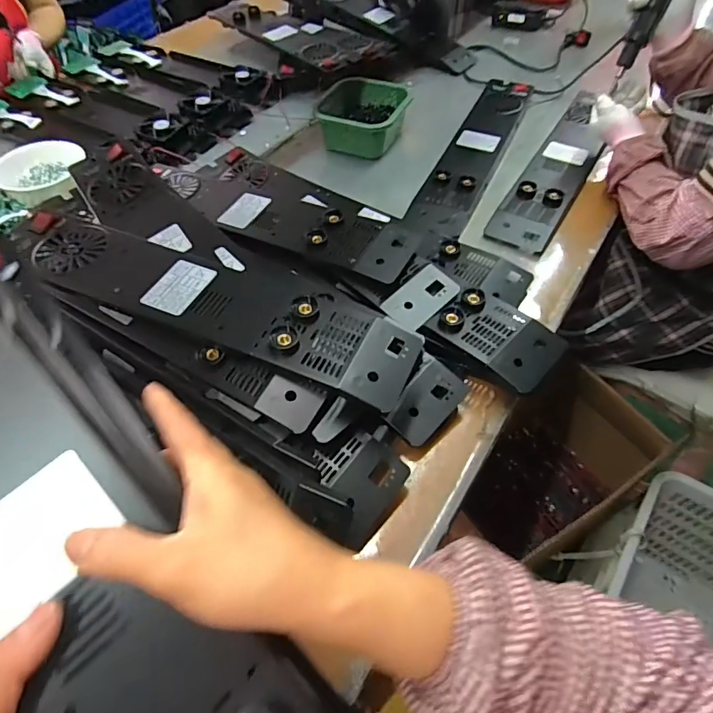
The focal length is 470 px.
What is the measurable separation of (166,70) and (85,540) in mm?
1241

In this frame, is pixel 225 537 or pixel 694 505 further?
pixel 694 505

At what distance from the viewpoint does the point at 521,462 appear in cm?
110.6

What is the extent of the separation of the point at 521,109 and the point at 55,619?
1048 millimetres

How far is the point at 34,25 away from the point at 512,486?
1.598m

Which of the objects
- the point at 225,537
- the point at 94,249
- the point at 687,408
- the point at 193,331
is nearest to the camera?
the point at 225,537

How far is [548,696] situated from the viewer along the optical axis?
23.6 cm

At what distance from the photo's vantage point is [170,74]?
114.1cm

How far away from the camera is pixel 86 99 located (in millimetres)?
1022

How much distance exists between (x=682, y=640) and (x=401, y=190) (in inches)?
29.16

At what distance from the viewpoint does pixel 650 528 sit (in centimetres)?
101.5

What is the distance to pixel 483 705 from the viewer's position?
21.6 cm

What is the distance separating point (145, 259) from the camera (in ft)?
1.763

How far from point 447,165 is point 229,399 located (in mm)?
582

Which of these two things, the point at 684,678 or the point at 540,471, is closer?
the point at 684,678

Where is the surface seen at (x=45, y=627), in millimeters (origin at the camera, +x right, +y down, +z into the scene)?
(-140, 122, 211)

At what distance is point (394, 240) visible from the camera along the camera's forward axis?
612 mm

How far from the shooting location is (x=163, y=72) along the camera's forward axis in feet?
3.726

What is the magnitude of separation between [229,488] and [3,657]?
11.2 cm

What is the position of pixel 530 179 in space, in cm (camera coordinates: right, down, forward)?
(29.6, -30.0, 78.6)

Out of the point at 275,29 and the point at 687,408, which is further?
the point at 275,29

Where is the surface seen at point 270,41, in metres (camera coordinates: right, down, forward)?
(-0.200, -0.741, 1.122)

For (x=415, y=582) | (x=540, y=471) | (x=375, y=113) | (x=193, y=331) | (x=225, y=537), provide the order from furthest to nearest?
(x=540, y=471) > (x=375, y=113) > (x=193, y=331) > (x=415, y=582) > (x=225, y=537)
